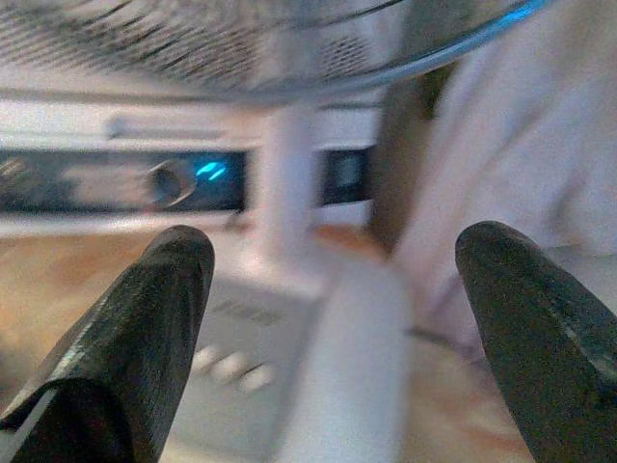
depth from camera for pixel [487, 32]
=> Depth: 15.7 centimeters.
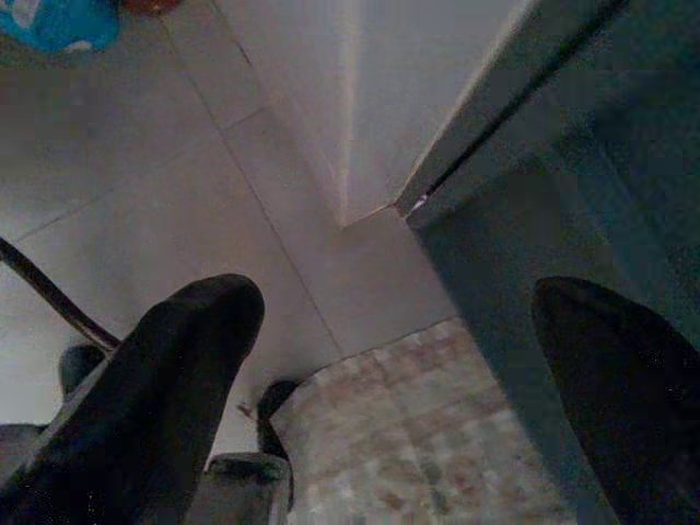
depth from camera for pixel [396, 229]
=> Depth: 66.8 centimeters.
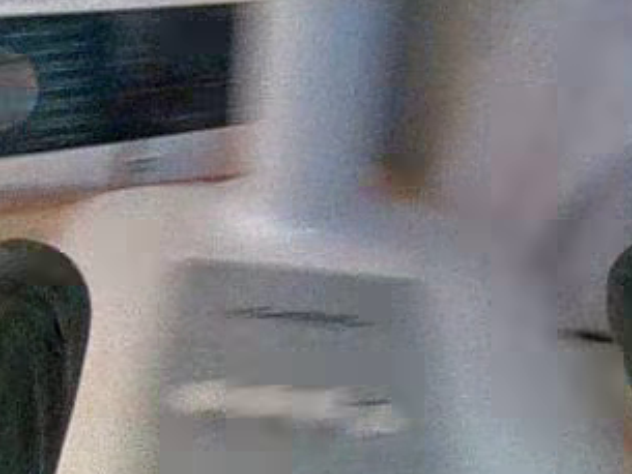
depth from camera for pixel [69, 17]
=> Depth: 50.3 centimeters.
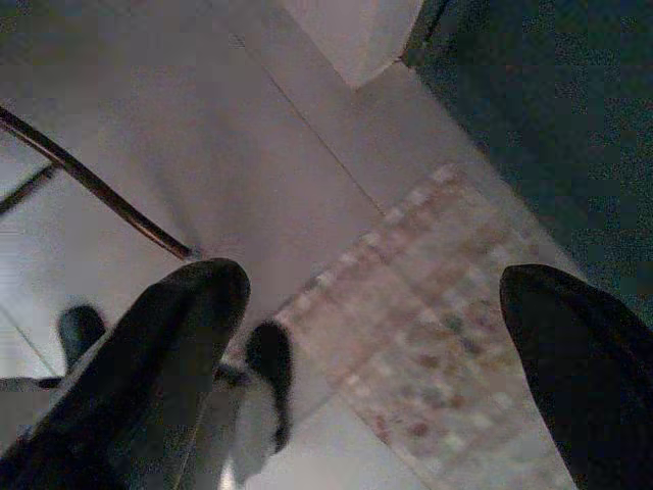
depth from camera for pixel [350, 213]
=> Depth: 64.2 centimeters.
